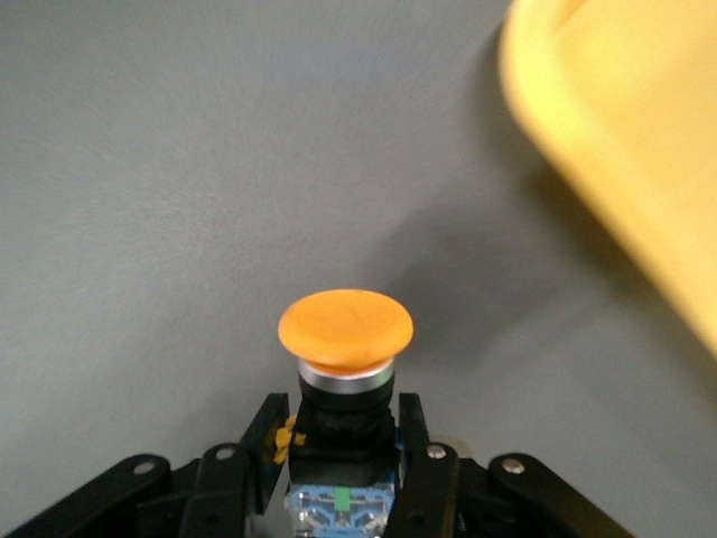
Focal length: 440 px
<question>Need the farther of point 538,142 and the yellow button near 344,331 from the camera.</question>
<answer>Point 538,142</answer>
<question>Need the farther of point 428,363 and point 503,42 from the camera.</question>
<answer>Point 428,363</answer>
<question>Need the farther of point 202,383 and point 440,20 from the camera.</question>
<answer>Point 202,383</answer>
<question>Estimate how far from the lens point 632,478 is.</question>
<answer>236 millimetres</answer>
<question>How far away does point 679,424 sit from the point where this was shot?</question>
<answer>225 millimetres</answer>
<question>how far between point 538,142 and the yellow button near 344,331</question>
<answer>121 millimetres</answer>
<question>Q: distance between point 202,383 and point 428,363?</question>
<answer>115 millimetres</answer>
